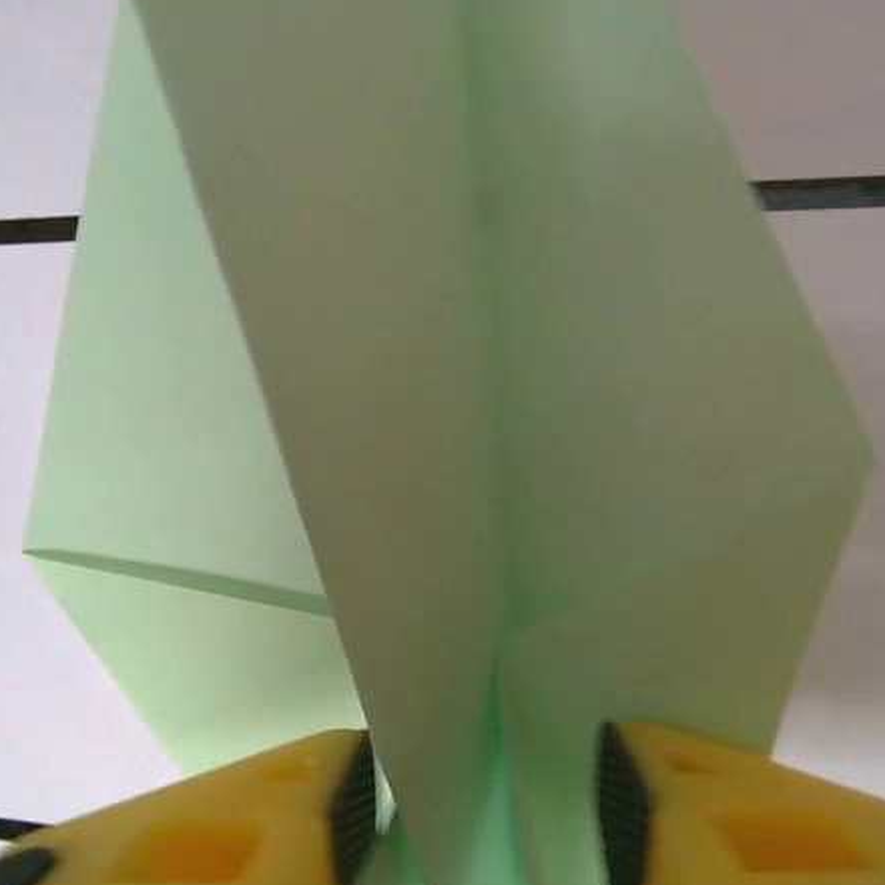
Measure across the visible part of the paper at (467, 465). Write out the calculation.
Actual size ~ 12.5 cm
Edges: (41, 465), (867, 465)
Apparent size = 867 - 41 = 826 px
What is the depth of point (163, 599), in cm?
12.1
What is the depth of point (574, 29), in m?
0.102
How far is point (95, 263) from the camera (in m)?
0.124
